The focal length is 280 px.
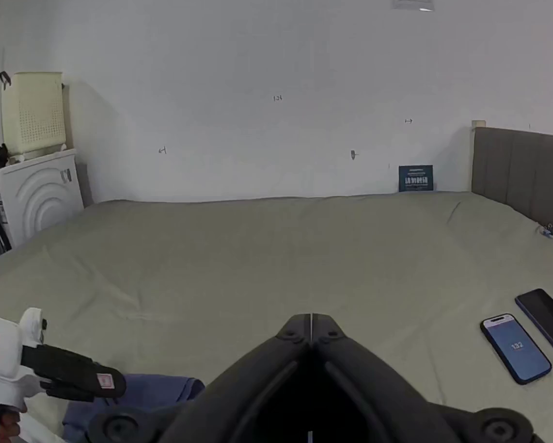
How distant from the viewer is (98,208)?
1308 mm

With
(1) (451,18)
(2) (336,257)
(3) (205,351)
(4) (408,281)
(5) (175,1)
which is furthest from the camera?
(5) (175,1)

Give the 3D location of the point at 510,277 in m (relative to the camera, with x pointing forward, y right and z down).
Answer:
(0.445, 0.498, 0.136)

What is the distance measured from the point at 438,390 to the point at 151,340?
46.6 cm

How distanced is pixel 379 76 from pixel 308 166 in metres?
0.538

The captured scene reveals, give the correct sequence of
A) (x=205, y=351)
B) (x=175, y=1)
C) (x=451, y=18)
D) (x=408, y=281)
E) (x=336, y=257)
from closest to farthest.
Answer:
1. (x=205, y=351)
2. (x=408, y=281)
3. (x=336, y=257)
4. (x=451, y=18)
5. (x=175, y=1)

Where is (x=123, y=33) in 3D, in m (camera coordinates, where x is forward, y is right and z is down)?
(1.151, -0.898, -1.001)

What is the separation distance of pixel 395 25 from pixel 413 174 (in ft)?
2.378

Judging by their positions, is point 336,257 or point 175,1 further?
point 175,1

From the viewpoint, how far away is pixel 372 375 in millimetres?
68

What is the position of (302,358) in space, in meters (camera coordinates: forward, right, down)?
(0.084, 0.007, 0.045)

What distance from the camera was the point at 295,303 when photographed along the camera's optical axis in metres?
0.523

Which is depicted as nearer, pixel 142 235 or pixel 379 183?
pixel 142 235

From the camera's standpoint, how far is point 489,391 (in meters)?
0.257

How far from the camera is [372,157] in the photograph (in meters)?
1.197

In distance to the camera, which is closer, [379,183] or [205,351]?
[205,351]

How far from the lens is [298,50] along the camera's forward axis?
108.1cm

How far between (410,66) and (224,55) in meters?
0.876

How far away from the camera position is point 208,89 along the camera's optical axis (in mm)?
1206

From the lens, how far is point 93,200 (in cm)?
155.1

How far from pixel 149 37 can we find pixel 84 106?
0.610 meters

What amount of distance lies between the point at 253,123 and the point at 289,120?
0.172 meters

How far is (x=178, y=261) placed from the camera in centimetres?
72.5
